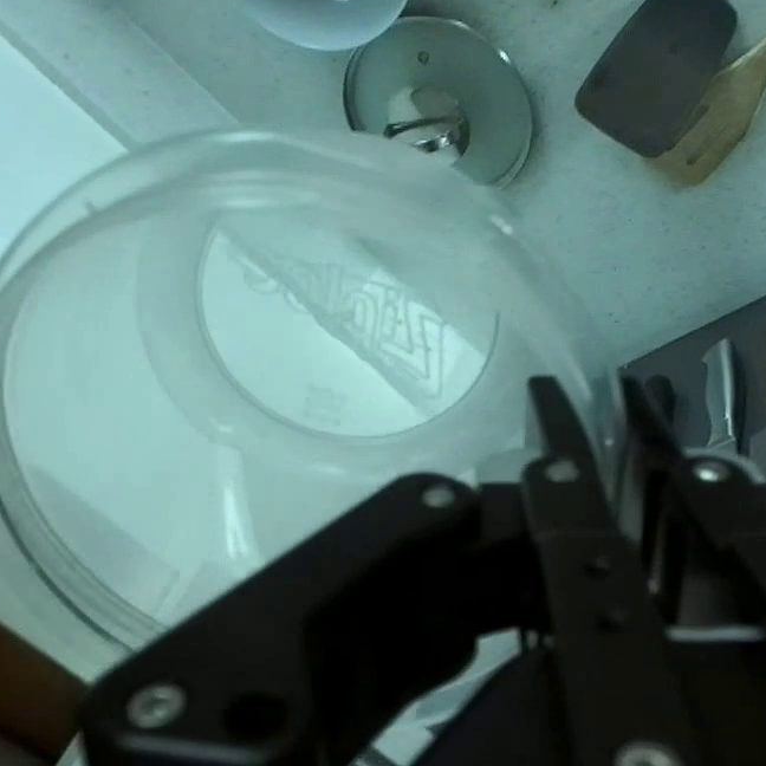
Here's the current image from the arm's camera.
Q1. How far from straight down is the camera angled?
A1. 51°

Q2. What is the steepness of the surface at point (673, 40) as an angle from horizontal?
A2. 36°

